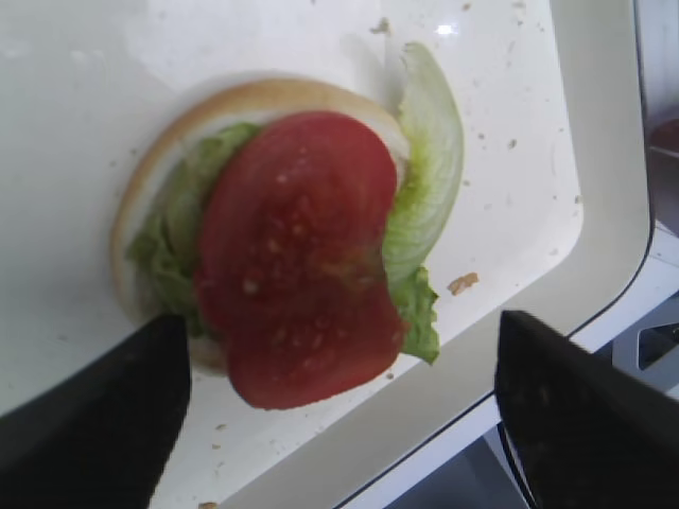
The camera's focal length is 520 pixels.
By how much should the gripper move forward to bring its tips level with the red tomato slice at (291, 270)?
around 1.8 cm

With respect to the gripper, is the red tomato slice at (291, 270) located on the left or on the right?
left

